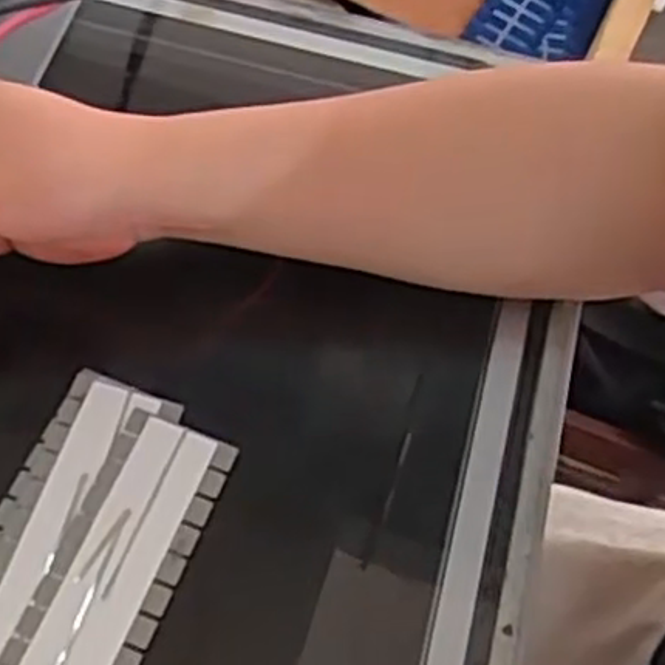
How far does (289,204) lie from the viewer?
36.0 cm

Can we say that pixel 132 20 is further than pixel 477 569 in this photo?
Yes

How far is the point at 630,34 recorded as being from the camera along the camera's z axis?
1.854 ft

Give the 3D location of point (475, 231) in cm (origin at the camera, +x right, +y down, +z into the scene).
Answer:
(5.0, -3.6, 37.4)

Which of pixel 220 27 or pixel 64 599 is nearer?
pixel 64 599

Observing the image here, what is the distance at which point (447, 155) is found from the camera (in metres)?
0.363

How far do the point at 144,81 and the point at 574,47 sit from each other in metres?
0.239

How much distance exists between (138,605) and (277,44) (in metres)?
0.258

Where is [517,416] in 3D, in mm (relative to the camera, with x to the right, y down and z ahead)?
(66, 30, 385)

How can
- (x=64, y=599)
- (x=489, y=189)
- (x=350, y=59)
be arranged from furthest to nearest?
(x=350, y=59) > (x=489, y=189) > (x=64, y=599)

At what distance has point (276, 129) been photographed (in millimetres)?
363

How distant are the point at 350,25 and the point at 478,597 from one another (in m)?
0.261

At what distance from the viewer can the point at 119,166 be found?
339 mm

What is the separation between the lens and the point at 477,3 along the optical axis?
1.917 feet

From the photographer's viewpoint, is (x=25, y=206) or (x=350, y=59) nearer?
(x=25, y=206)

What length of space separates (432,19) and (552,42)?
0.219 feet

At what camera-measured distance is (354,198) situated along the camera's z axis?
1.194 ft

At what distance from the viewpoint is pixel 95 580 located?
1.107 feet

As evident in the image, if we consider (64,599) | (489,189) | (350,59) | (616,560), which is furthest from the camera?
(616,560)

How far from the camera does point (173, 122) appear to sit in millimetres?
365

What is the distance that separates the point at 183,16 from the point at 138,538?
0.248 m

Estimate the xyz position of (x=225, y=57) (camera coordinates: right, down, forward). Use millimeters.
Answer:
(-50, -127, 482)

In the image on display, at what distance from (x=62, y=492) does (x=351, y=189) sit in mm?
140
